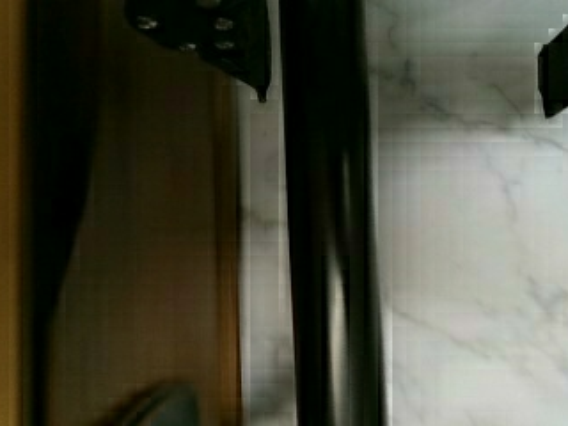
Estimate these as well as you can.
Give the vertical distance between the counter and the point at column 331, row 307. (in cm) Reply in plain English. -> Measured up from the counter, the point at column 331, row 307 is at 8.4 cm.
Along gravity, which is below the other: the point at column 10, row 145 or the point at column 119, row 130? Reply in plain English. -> Of the point at column 10, row 145 and the point at column 119, row 130, the point at column 119, row 130 is lower.
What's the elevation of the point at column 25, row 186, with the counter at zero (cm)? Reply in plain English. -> Relative to the counter, the height of the point at column 25, row 186 is 12.5 cm.
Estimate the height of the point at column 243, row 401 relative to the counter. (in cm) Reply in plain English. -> Relative to the counter, the height of the point at column 243, row 401 is 0.0 cm.
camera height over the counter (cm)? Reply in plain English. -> The lens's height over the counter is 20.9 cm.
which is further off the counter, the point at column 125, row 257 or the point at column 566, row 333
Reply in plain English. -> The one that's higher is the point at column 125, row 257.
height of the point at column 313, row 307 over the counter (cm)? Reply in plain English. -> Relative to the counter, the height of the point at column 313, row 307 is 8.4 cm.
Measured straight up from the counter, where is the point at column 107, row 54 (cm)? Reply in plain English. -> Measured up from the counter, the point at column 107, row 54 is at 9.7 cm.
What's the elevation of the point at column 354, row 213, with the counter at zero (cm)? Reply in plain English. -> The point at column 354, row 213 is 8.2 cm above the counter.
